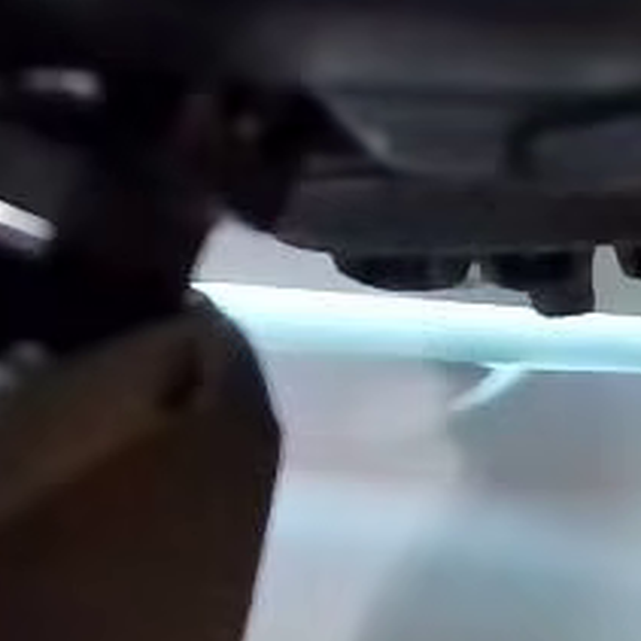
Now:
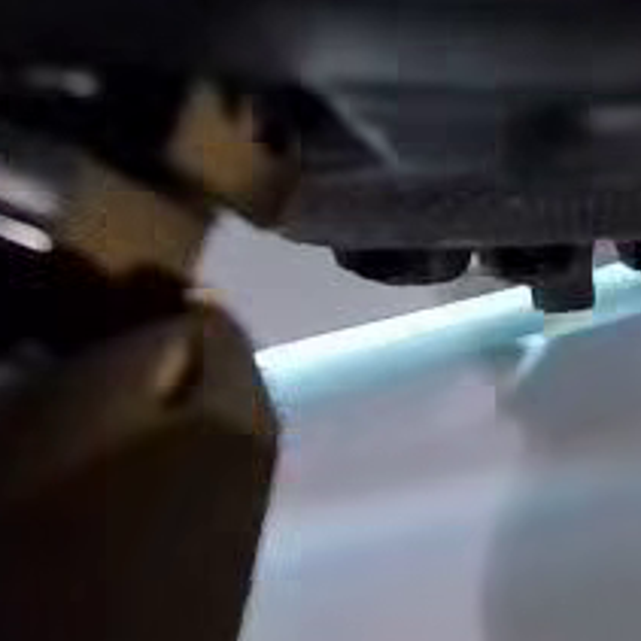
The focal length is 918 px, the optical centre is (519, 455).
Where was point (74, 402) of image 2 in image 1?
on the gripper
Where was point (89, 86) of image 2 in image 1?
on the gripper
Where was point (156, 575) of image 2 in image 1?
on the gripper
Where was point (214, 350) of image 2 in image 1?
on the gripper
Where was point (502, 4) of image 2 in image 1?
on the gripper
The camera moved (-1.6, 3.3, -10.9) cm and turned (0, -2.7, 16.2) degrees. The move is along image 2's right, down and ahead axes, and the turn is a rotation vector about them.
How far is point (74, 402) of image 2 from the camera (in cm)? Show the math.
In image 1: it moves with the camera, so can't triangulate
Estimated depth ≈ 5.2 cm
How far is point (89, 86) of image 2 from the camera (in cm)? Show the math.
In image 1: it moves with the camera, so can't triangulate
Estimated depth ≈ 5.1 cm
